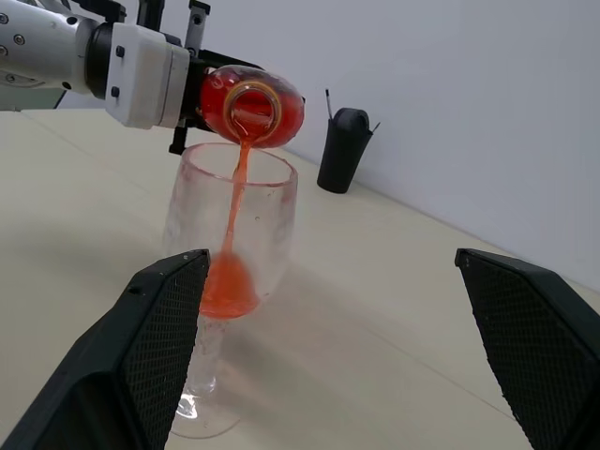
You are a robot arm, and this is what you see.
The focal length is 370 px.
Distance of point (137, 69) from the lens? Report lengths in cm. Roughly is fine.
That's 19 cm.

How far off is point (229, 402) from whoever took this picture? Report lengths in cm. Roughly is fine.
Around 26 cm.

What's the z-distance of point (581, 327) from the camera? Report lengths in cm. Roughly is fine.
That's 6 cm.

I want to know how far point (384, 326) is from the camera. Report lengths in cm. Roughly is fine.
About 37 cm from the camera.

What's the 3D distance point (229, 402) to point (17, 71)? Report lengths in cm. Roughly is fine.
Around 25 cm, point to point.

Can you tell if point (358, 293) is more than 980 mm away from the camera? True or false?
False

